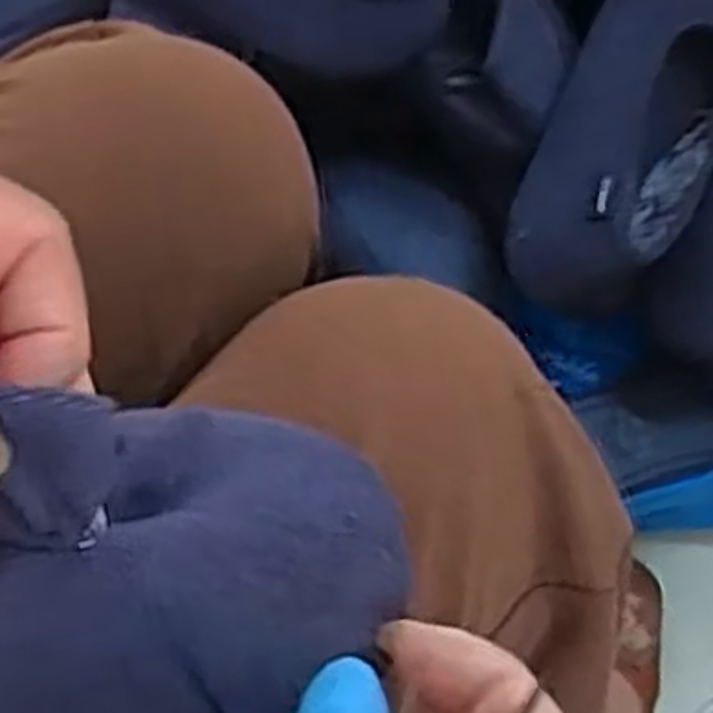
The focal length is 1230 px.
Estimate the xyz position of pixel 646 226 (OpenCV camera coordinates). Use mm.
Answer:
(166, -74, 708)

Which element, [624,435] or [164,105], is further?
[624,435]

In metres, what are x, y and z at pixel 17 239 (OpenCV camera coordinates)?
(-0.065, -0.023, 0.241)

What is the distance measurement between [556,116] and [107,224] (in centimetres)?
40.2

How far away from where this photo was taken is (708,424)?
72.9 centimetres

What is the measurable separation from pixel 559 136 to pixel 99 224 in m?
0.397

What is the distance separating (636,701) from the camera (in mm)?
709

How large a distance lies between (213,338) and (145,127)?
0.199ft

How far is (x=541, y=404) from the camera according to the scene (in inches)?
13.22

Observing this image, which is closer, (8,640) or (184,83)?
(8,640)

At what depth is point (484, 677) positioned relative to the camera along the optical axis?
243mm

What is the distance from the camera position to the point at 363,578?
0.260 m

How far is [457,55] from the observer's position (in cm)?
69.6

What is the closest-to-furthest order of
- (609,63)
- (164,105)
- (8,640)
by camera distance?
(8,640)
(164,105)
(609,63)

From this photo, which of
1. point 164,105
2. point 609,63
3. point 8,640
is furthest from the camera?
point 609,63

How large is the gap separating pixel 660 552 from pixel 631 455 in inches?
3.59

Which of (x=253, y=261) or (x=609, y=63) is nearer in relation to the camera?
(x=253, y=261)

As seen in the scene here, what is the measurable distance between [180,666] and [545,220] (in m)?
0.468

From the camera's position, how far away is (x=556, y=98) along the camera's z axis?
0.689 metres

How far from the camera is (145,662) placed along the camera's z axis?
24.2 centimetres

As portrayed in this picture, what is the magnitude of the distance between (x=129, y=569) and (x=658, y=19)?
0.529 m

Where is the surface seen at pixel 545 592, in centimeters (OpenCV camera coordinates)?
(5.4, 6.7, 34.7)

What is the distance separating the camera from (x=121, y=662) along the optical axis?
0.241 metres
